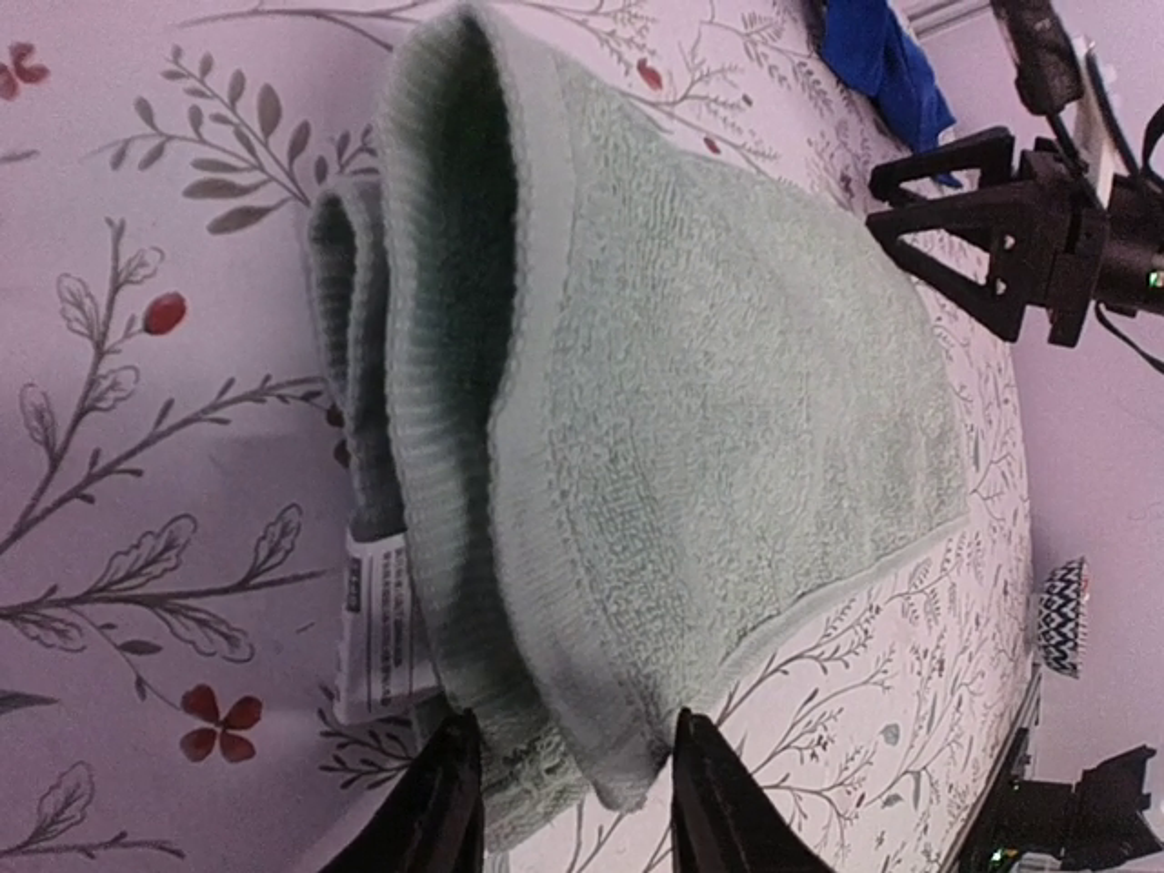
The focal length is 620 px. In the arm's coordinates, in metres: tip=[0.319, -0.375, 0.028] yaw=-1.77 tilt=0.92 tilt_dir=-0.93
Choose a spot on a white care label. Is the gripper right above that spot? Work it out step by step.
White care label: at (386, 677)
Spot straight below the gripper: (578, 740)
Gap right in the image ≈ -0.027 m
Gap up in the image ≈ 0.012 m
Image right, in the arm's axes = (cos(yaw), sin(yaw)) = (cos(-1.77), sin(-1.77)) = (-0.198, -0.980)
Image up, in the arm's axes = (-sin(yaw), cos(yaw)) = (0.980, -0.198)
Move = gap right * image right + gap up * image up = -0.027 * (-0.198, -0.980) + 0.012 * (0.980, -0.198) = (0.017, 0.024) m
Target = tip + move = (0.319, -0.375) + (0.017, 0.024) = (0.336, -0.351) m
Distance to move = sqrt(0.017^2 + 0.024^2) = 0.029 m
Lined up (within 0.02 m)? 0.029 >= 0.02, so no
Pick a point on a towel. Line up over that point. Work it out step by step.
Towel: at (673, 426)
Spot straight below the gripper: (578, 740)
Gap right in the image ≈ 0.021 m
Gap up in the image ≈ 0.055 m
Image right, in the arm's axes = (cos(yaw), sin(yaw)) = (cos(-1.77), sin(-1.77)) = (-0.198, -0.980)
Image up, in the arm's axes = (-sin(yaw), cos(yaw)) = (0.980, -0.198)
Move = gap right * image right + gap up * image up = 0.021 * (-0.198, -0.980) + 0.055 * (0.980, -0.198) = (0.050, -0.031) m
Target = tip + move = (0.319, -0.375) + (0.050, -0.031) = (0.369, -0.406) m
Distance to move = sqrt(0.050^2 + (-0.031)^2) = 0.059 m
Already lined up (within 0.02 m)? 0.059 >= 0.02, so no
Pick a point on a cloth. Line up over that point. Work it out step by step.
Cloth: at (870, 53)
Spot straight below the gripper: (578, 740)
Gap right in the image ≈ 0.189 m
Gap up in the image ≈ 0.271 m
Image right, in the arm's axes = (cos(yaw), sin(yaw)) = (cos(-1.77), sin(-1.77)) = (-0.198, -0.980)
Image up, in the arm's axes = (-sin(yaw), cos(yaw)) = (0.980, -0.198)
Move = gap right * image right + gap up * image up = 0.189 * (-0.198, -0.980) + 0.271 * (0.980, -0.198) = (0.228, -0.239) m
Target = tip + move = (0.319, -0.375) + (0.228, -0.239) = (0.547, -0.614) m
Distance to move = sqrt(0.228^2 + (-0.239)^2) = 0.330 m
Already lined up (within 0.02 m)? 0.330 >= 0.02, so no
